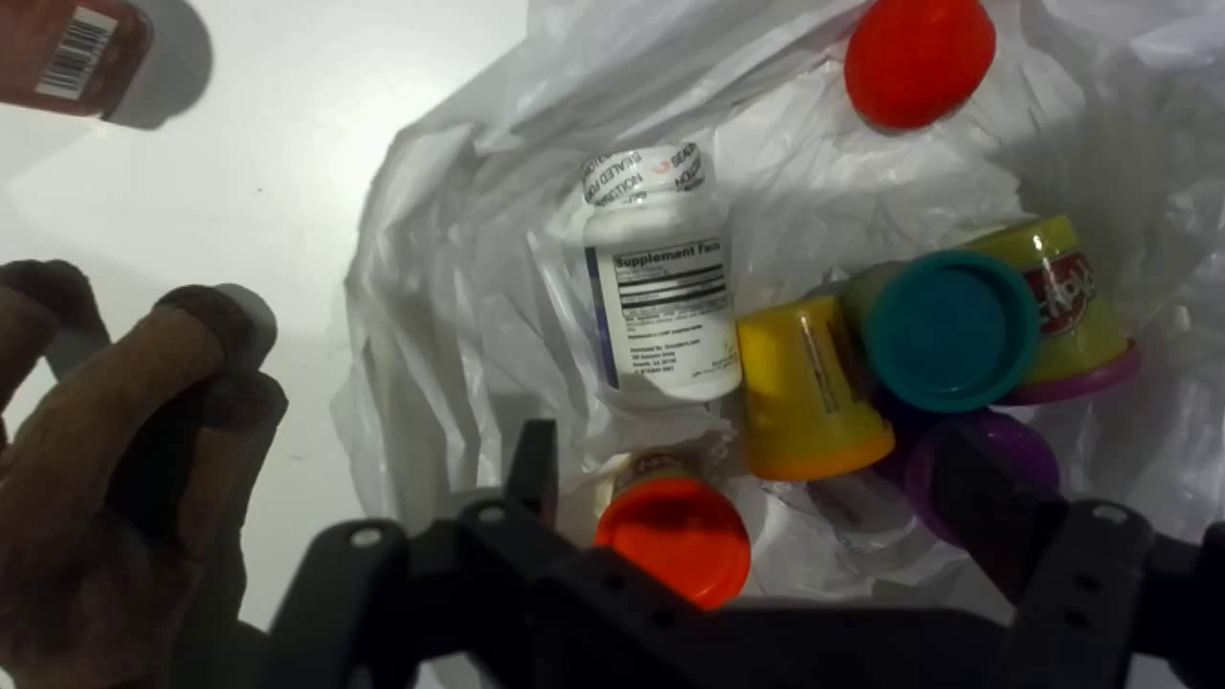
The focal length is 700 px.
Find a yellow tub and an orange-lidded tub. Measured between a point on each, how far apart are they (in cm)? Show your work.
Yellow tub: at (810, 392), depth ≈ 22.9 cm
Orange-lidded tub: at (679, 541), depth ≈ 22.4 cm
Difference across the image ≈ 6.4 cm
Depth difference = 22.9 − 22.4 = 0.5 cm
Total distance = √(difference across the image² + depth difference²) = √(6.4² + 0.5²) = 6.4 cm
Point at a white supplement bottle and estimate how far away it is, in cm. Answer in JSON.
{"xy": [666, 296], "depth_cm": 21.7}
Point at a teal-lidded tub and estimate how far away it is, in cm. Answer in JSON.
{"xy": [958, 329], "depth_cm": 21.6}
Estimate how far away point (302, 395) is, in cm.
27.2
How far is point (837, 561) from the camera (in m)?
0.277
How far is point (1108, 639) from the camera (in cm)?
8.1
